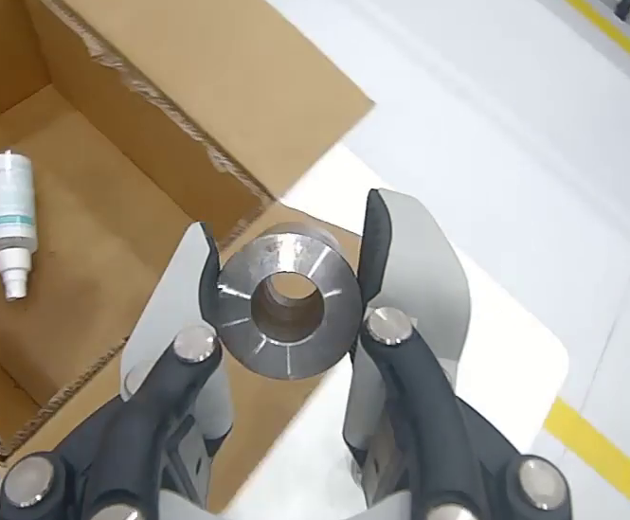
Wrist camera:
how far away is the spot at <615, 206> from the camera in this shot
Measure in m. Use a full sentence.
In this image, the depth of the spot at <615, 206> is roughly 1.534 m.

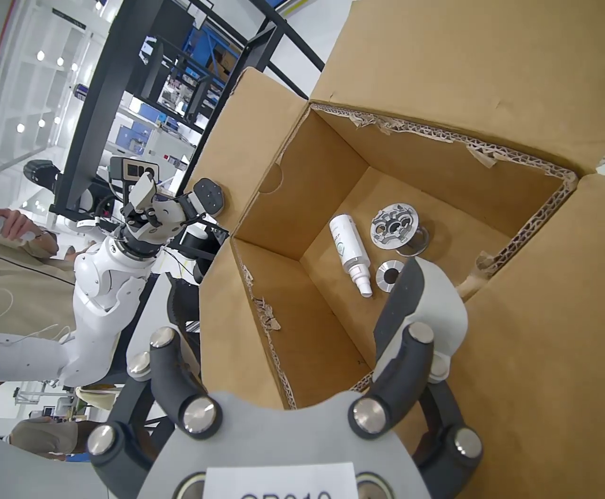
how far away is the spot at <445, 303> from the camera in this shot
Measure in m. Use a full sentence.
In this image, the depth of the spot at <445, 303> is roughly 0.077 m.

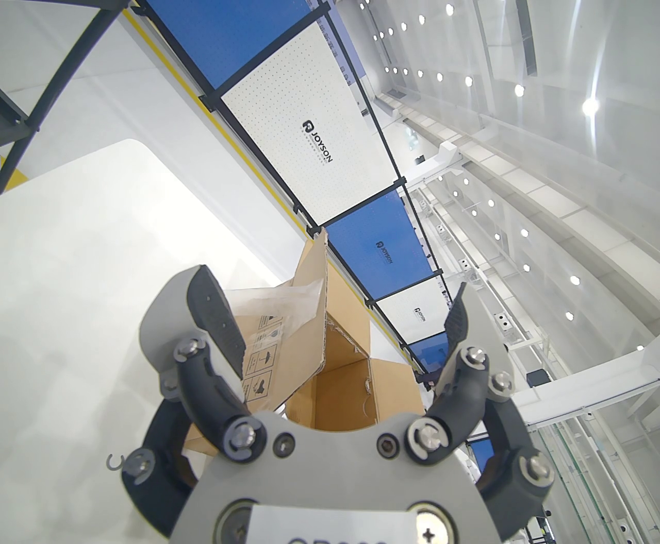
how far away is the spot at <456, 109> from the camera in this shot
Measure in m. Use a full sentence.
In this image, the depth of the spot at <456, 109> is roughly 6.167 m.

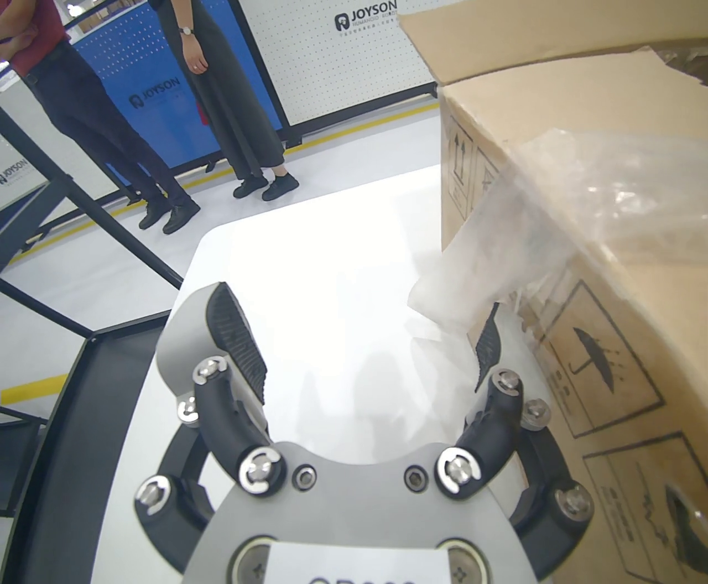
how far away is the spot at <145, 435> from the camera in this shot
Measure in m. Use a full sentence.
In this image, the depth of the spot at <145, 435> is roughly 0.240 m.

